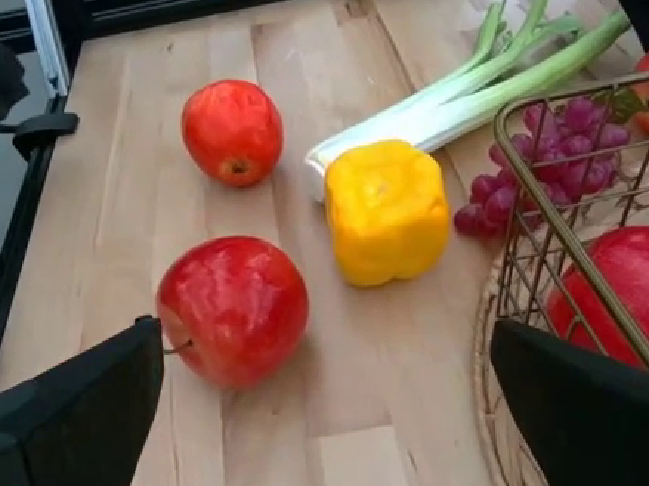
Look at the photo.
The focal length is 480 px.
(1) Measure the gap from the fingertips to the yellow pepper. Use cm. A rough figure will do.
Solution: 16 centimetres
(2) Tell me the gap between the fingertips and the red apple at 232,290. Use cm. A rough figure will do.
Solution: 14 centimetres
